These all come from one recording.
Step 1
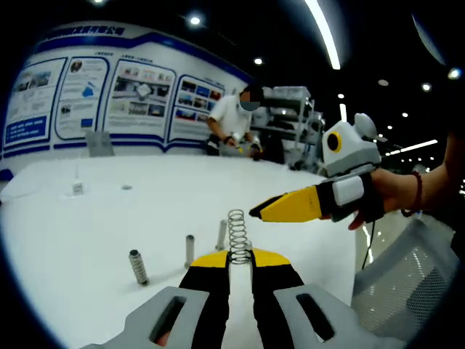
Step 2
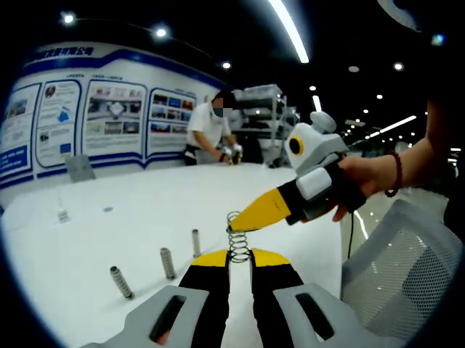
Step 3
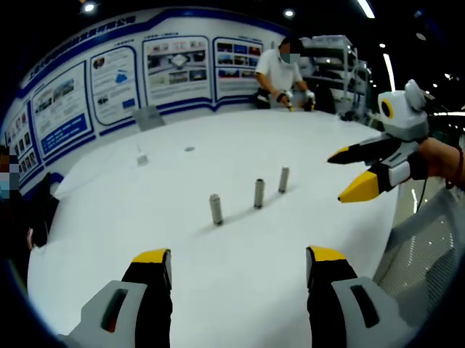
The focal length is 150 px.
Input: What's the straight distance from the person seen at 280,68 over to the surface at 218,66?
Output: 113cm
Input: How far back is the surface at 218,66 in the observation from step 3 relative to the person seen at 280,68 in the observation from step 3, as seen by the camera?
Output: 67cm
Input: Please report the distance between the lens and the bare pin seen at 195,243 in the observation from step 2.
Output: 24cm
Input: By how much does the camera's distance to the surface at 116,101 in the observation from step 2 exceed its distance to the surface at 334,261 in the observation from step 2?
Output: 119cm
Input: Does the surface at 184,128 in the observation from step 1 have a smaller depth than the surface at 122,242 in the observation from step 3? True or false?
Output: false
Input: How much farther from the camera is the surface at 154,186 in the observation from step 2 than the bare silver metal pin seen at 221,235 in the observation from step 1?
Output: 42cm
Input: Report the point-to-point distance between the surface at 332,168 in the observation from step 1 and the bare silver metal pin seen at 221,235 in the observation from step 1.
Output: 20cm
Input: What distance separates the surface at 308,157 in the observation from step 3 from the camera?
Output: 45cm
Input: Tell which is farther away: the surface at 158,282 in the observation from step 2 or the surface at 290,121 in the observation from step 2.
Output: the surface at 290,121 in the observation from step 2
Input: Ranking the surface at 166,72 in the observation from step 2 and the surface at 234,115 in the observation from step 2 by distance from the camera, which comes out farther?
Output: the surface at 234,115 in the observation from step 2
